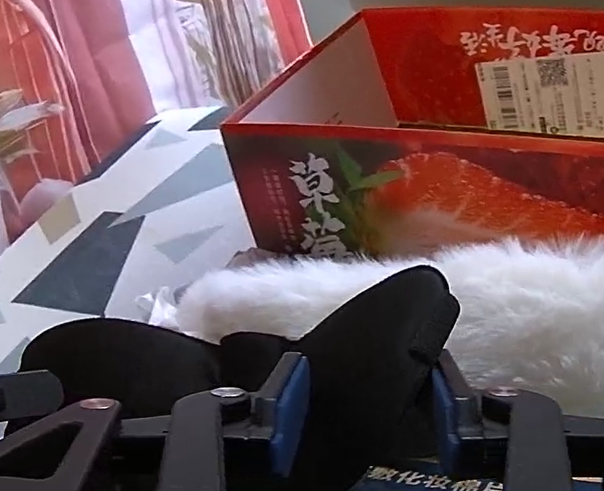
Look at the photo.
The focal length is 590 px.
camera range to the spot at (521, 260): 9.1 inches
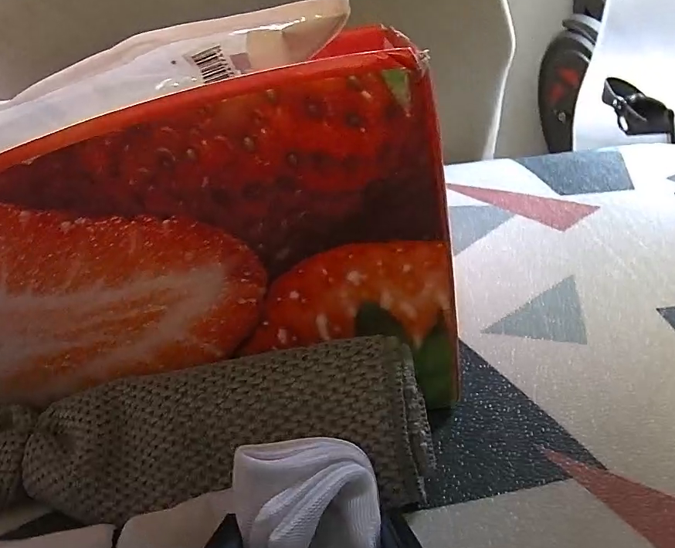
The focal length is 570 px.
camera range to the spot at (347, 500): 4.7 inches
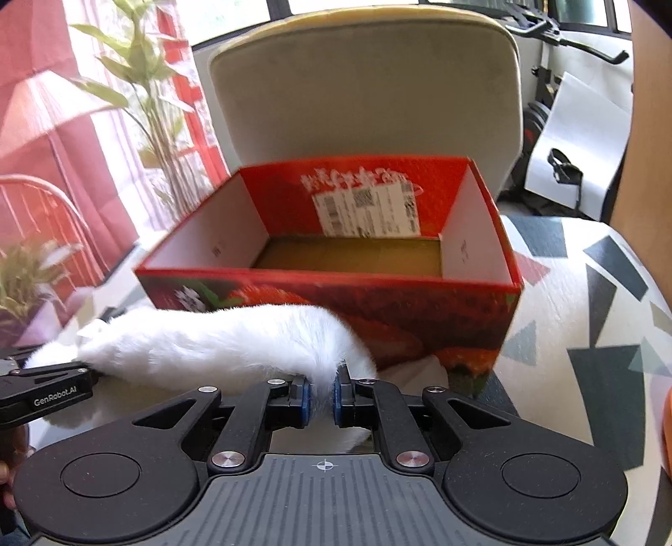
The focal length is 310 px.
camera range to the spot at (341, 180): 14.9 inches
